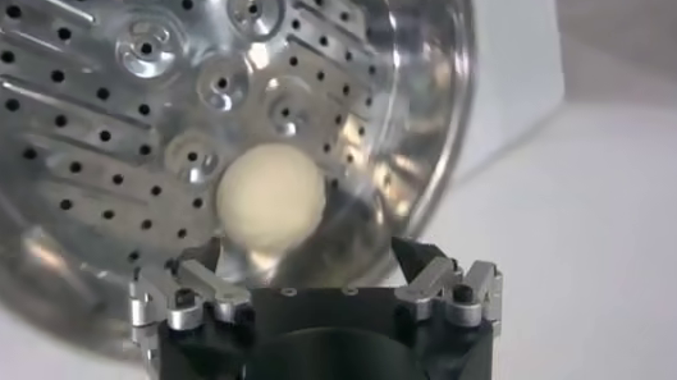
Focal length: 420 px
Query: How much is the width of the bun? (in cm) No need to be exact. Answer in JSON.
Result: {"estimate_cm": 8}
Query: Tell me how far into the scene the tray sits, measured from the camera. (in cm) No need to be exact. Answer in JSON.
Result: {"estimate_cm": 25}
